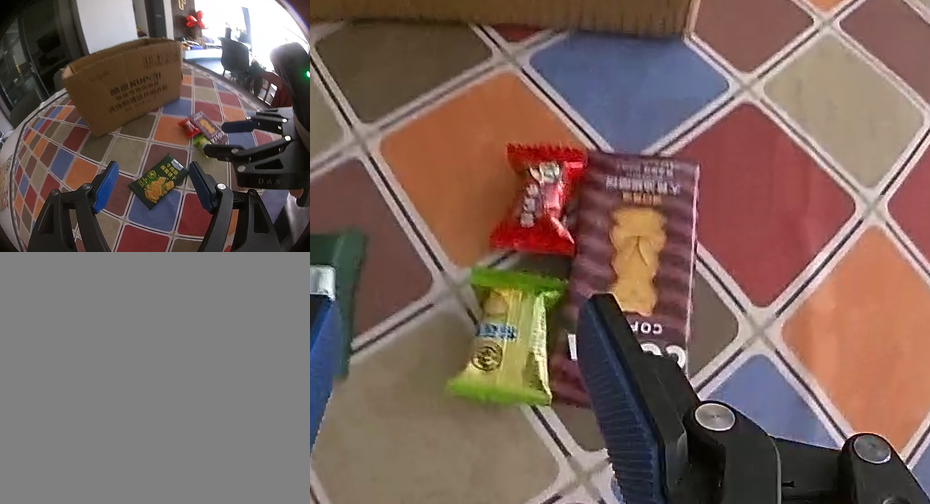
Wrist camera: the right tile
Question: how far away is the spot at (843,4) from the camera in this shot
[a] 14 cm
[b] 28 cm
Answer: [b] 28 cm

Question: How much farther than the spot at (346,323) is the spot at (549,139) from the camera?
[a] 2 cm
[b] 4 cm
Answer: [b] 4 cm

Question: Quick one: depth of the spot at (864,446)?
[a] 4 cm
[b] 8 cm
Answer: [b] 8 cm

